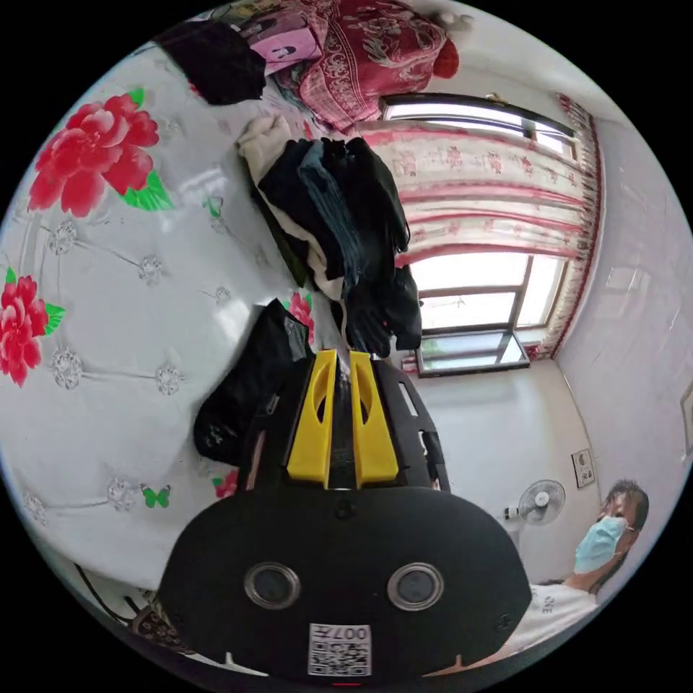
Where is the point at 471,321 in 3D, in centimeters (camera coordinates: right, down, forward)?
(216.2, -55.8, 320.3)

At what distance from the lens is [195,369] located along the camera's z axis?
29.6 cm

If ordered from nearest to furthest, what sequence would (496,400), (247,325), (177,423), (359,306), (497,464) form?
(177,423) → (247,325) → (359,306) → (497,464) → (496,400)

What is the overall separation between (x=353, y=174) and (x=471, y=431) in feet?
10.449

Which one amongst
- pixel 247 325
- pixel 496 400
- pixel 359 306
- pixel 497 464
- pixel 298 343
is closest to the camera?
pixel 247 325

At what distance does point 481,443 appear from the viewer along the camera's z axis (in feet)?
7.720

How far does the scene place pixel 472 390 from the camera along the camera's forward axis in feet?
9.407

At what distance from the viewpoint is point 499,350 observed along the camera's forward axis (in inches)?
117.12

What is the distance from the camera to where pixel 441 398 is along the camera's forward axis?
2.967 meters

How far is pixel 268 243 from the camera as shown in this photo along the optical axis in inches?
21.00

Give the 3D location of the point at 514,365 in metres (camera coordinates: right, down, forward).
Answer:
(2.776, 0.211, 2.738)

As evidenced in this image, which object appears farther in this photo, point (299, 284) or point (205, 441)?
point (299, 284)

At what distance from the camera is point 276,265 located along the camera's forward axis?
57.7 centimetres

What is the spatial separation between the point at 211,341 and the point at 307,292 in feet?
1.629

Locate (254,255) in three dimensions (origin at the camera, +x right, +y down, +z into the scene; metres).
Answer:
(-0.252, -0.260, 0.470)

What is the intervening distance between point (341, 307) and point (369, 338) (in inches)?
10.81

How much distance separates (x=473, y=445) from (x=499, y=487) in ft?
2.452

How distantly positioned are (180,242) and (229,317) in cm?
18.5

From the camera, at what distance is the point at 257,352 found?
42.2cm

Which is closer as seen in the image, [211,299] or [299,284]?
[211,299]

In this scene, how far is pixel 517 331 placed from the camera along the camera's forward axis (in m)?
2.983

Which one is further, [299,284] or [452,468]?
[452,468]

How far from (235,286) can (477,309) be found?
358.2 centimetres
